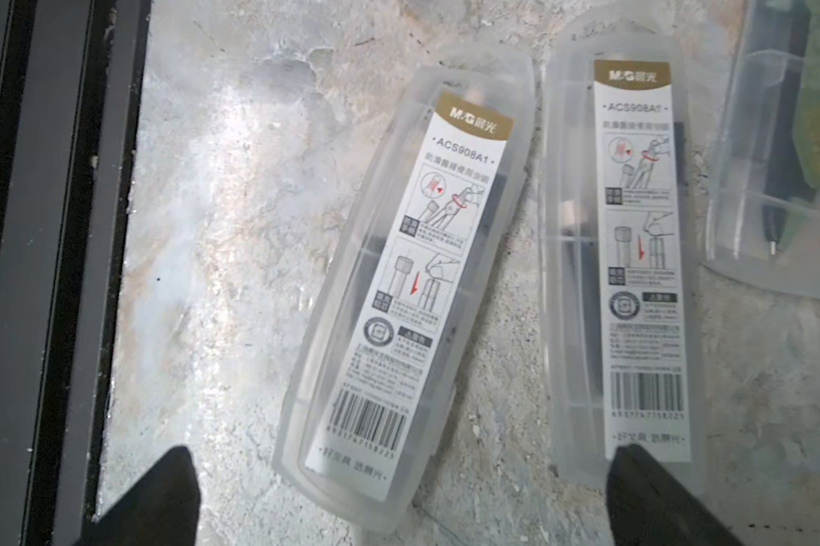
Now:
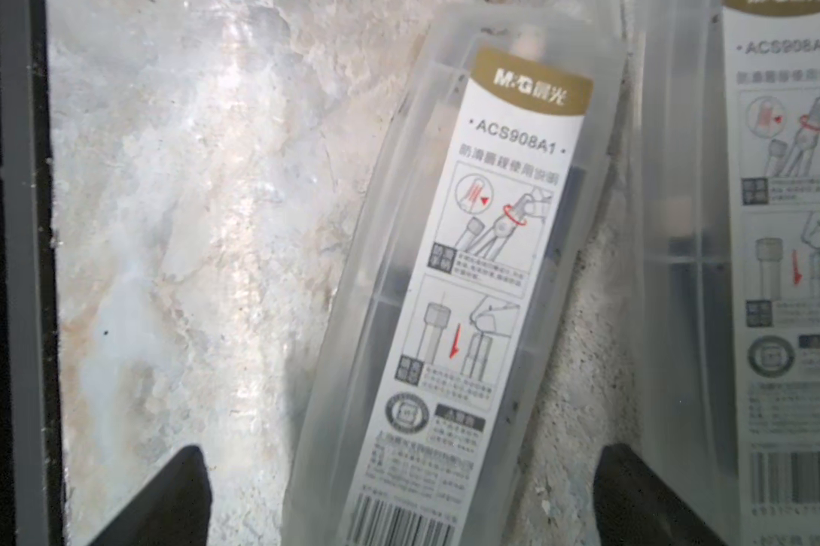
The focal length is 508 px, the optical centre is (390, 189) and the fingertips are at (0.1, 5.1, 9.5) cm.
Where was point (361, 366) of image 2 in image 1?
[348, 302]
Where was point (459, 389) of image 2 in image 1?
[415, 316]
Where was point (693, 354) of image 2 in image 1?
[575, 303]
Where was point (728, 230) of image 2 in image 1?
[597, 220]
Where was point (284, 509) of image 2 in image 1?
[281, 412]
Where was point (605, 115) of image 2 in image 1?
[521, 143]
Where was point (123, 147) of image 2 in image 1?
[189, 146]
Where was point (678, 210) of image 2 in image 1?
[567, 209]
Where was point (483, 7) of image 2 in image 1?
[446, 69]
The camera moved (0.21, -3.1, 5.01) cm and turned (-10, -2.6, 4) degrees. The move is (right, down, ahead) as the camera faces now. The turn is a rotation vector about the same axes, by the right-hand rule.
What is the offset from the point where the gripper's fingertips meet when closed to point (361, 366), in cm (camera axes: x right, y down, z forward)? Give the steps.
Same point in image 1: (348, 302)
Lens distortion: small
With the camera's turn undone = (348, 302) rotated by (10, 2.6, -4) degrees = (377, 213)
Parallax in y = 213 - 366 = -153 px
Pixels from centre = 213 - 189 = 24 px
Depth = (focal length * move down - pixels from centre * move ahead) / parallax = (508 * (-3.1) - 24 * 5.01) / (-153) = (-1574.8 - 120.24) / (-153) = -1695.04 / (-153) = 11.1 cm
Right of the camera ~ -0.6 cm
Down from the camera ~ 3.6 cm
Offset = (right, down, depth) - fingertips = (-0.6, 3.6, 11.1) - (0.1, 5.1, 9.5) = (-0.7, -1.5, 1.6) cm
If I closed now, would that point be between the fingertips? no
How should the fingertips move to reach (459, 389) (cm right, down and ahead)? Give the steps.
Same point in image 1: (415, 316)
Lens distortion: small
With the camera's turn undone = (415, 316) rotated by (10, 2.6, -4) degrees = (443, 222)
Parallax in y = 222 - 389 = -167 px
Pixels from centre = 222 - 189 = 33 px
Depth = (focal length * move down - pixels from centre * move ahead) / parallax = (508 * (-3.1) - 33 * 5.01) / (-167) = (-1574.8 - 165.33) / (-167) = -1740.13 / (-167) = 10.4 cm
Right of the camera ~ 1.4 cm
Down from the camera ~ 3.8 cm
Offset = (right, down, depth) - fingertips = (1.4, 3.8, 10.4) - (0.1, 5.1, 9.5) = (1.3, -1.3, 0.9) cm
If I closed now, would that point be between the fingertips? maybe
